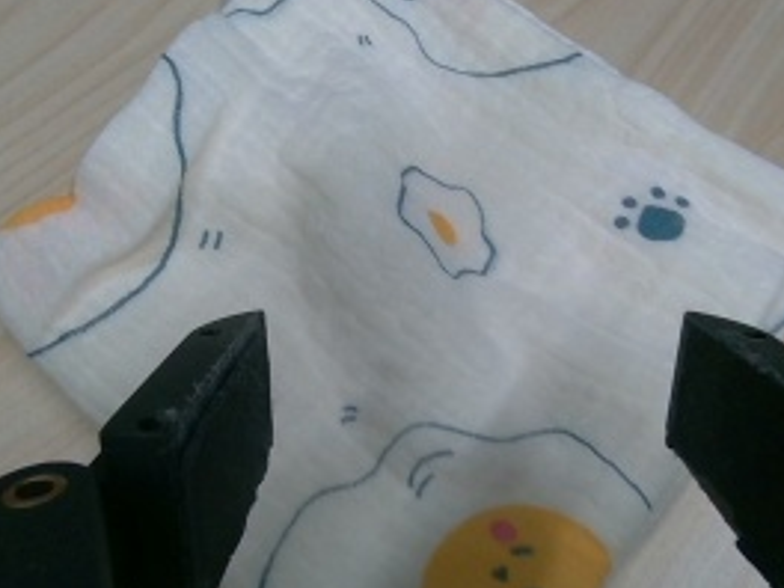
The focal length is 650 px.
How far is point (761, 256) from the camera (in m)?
0.145
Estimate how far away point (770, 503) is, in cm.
7.7
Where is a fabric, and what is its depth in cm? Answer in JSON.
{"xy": [381, 170], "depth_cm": 14.7}
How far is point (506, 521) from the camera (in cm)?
12.3
